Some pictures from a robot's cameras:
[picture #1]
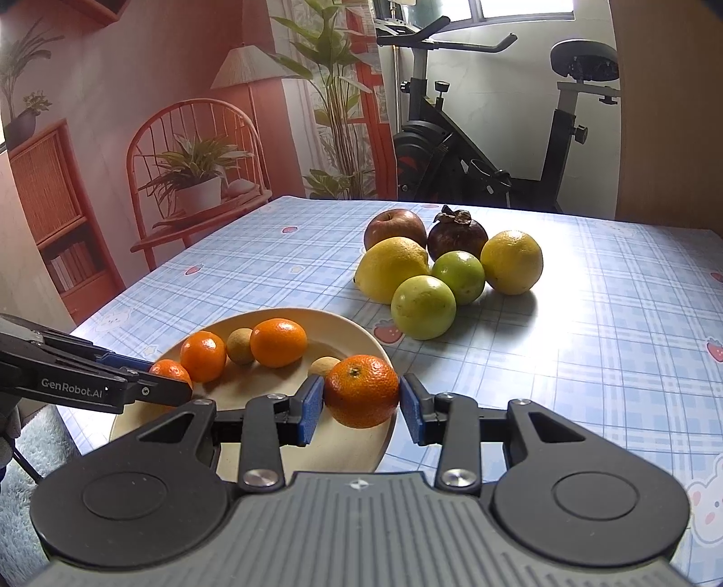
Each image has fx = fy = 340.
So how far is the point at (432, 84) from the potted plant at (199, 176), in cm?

About 89.8 cm.

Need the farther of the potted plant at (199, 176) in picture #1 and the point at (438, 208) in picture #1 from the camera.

The potted plant at (199, 176) in picture #1.

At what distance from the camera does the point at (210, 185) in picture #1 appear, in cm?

About 86.8 cm.

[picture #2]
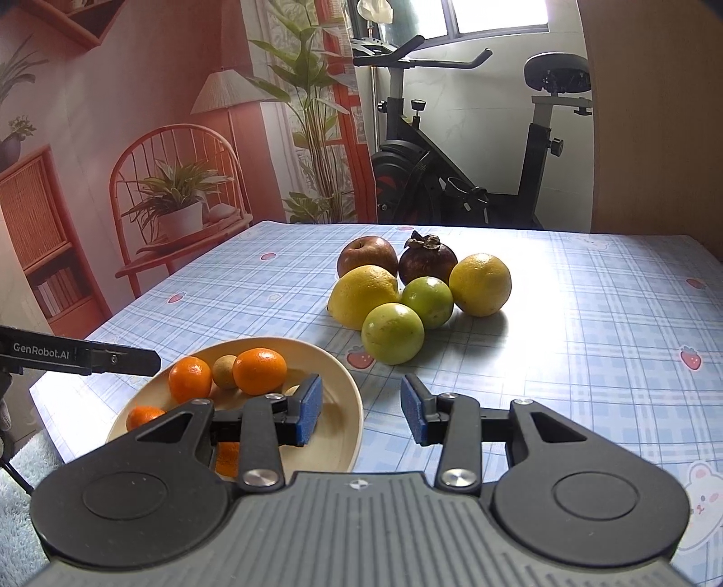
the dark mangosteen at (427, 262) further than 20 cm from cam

Yes.

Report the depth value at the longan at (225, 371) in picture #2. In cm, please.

About 24.7 cm.

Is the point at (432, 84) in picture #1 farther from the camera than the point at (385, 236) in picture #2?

Yes.

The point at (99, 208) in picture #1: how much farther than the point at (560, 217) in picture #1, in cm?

About 27.2 cm.

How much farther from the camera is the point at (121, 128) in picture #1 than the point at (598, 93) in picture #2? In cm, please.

25.9 cm.

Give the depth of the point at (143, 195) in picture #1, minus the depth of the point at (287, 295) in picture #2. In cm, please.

36.5 cm.

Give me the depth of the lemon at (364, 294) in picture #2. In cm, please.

About 27.9 cm.

